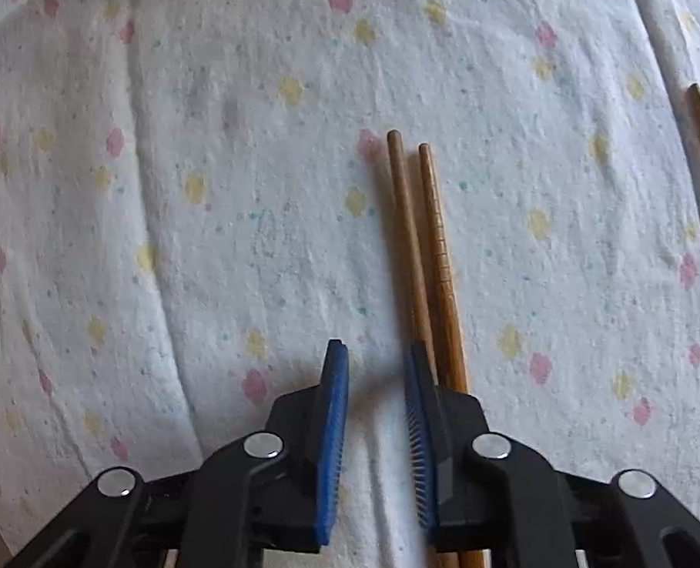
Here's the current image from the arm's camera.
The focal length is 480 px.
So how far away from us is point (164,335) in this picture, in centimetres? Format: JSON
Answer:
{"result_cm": 14.3}
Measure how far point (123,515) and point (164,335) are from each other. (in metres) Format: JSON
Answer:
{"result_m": 0.087}
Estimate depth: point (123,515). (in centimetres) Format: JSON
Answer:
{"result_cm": 6.2}
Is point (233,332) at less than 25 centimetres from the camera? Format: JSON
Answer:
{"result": true}
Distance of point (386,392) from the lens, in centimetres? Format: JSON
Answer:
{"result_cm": 13.8}
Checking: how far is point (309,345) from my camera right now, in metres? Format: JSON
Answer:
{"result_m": 0.139}
